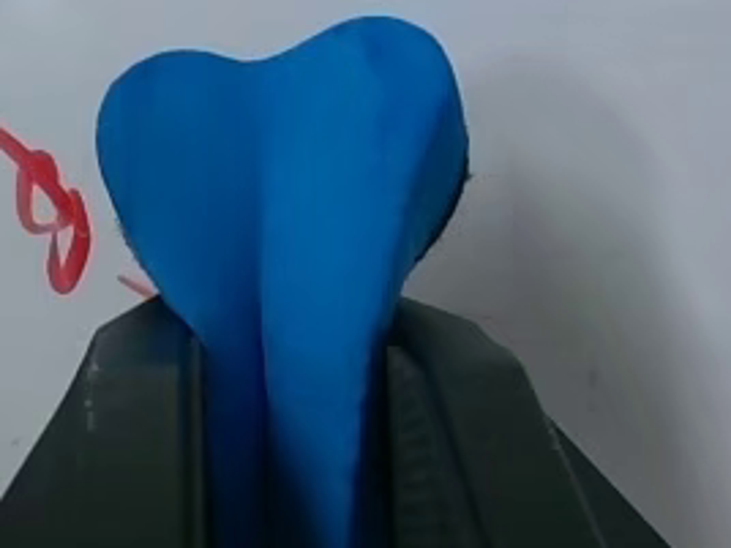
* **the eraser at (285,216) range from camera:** 86 millimetres.
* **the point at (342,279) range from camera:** 82 millimetres.
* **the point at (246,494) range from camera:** 80 millimetres.
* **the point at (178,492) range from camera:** 65 millimetres.
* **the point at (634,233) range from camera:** 118 millimetres.
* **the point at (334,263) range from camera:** 83 millimetres.
